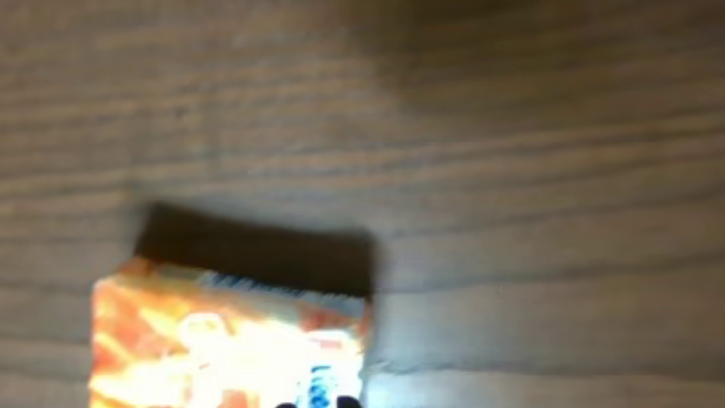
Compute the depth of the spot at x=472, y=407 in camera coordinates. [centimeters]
The spot at x=472, y=407 sits about 17.9cm away.
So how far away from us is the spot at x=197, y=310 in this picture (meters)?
Around 0.150m.
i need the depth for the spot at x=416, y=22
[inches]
6.2in.
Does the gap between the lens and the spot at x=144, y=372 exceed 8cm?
yes
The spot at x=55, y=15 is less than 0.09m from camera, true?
no
